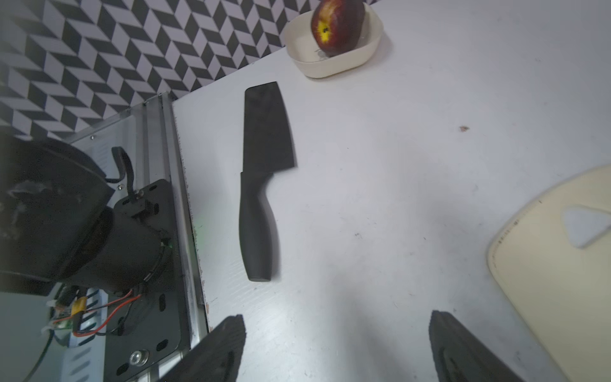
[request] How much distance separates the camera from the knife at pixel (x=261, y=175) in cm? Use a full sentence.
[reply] The camera is separated from the knife at pixel (x=261, y=175) by 25.2 cm.
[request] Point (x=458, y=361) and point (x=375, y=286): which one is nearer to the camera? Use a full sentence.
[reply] Comparing point (x=458, y=361) with point (x=375, y=286), the nearer to the camera is point (x=458, y=361).
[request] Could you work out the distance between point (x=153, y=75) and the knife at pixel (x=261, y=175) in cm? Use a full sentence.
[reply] The actual distance between point (x=153, y=75) and the knife at pixel (x=261, y=175) is close to 31.4 cm.
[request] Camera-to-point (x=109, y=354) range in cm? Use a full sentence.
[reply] From where the picture was taken, point (x=109, y=354) is about 18.3 cm away.
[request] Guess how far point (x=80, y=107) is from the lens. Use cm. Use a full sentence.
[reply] Point (x=80, y=107) sits 37.2 cm from the camera.
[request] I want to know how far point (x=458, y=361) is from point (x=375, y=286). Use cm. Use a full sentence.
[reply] The distance separating point (x=458, y=361) and point (x=375, y=286) is roughly 10.8 cm.
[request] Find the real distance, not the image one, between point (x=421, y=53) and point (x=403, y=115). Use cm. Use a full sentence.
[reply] Point (x=403, y=115) lies at a distance from point (x=421, y=53) of about 12.1 cm.
